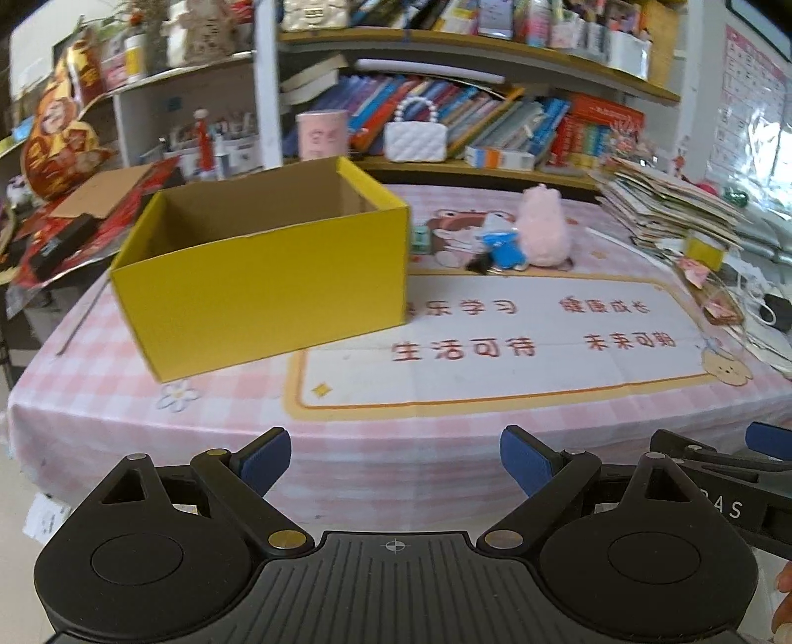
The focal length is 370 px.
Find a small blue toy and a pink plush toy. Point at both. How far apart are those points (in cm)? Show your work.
Small blue toy: at (501, 244), depth ≈ 43.7 cm
Pink plush toy: at (545, 242), depth ≈ 43.0 cm
Gap in the image plane ≈ 5.8 cm
Depth gap = 43.7 − 43.0 = 0.7 cm
Straight-line distance = √(gap in the image plane² + depth gap²) = √(5.8² + 0.7²) = 5.8 cm
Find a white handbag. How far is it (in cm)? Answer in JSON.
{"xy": [411, 141], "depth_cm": 68.3}
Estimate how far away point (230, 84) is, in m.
0.768
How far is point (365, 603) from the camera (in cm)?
4.5
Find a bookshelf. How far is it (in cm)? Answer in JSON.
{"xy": [474, 52], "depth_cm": 62.5}
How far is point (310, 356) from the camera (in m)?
0.323
